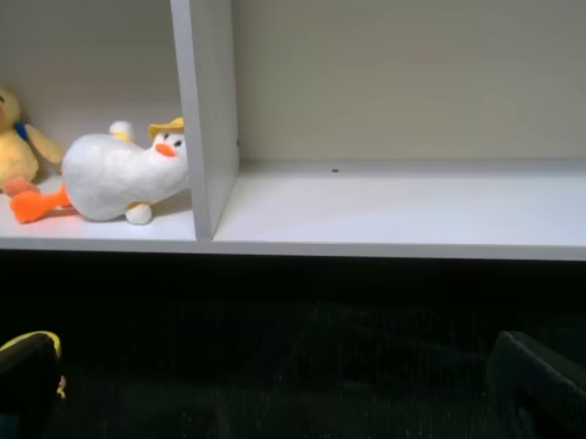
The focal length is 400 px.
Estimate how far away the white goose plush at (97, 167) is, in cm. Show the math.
True size ≈ 7.4 cm
Endpoints: (96, 134), (101, 219)
Size in the image = √((101 − 96)² + (219 − 134)²) = 85 px
Distance from the camera = focal length × true size ÷ size in the image = 400 × 7.4 ÷ 85 = 34.8 cm
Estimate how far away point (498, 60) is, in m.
0.427
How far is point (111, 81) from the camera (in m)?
0.443
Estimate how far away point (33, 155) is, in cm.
44.9
